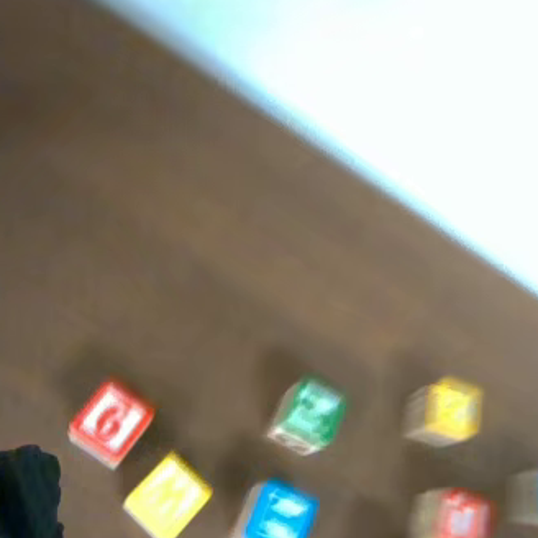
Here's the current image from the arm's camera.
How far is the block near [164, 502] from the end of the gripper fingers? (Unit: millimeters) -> 203
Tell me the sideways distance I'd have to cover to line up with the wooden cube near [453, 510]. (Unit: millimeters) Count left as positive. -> -80
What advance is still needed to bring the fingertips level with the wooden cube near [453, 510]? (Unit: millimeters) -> 156
